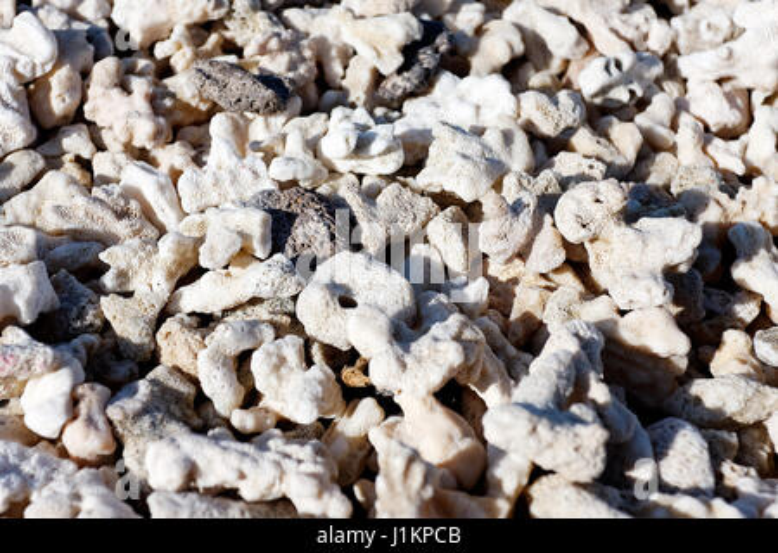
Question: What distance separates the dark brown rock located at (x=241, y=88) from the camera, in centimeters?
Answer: Approximately 38.7 centimetres

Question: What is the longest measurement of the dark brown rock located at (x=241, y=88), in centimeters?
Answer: Approximately 3.0 centimetres

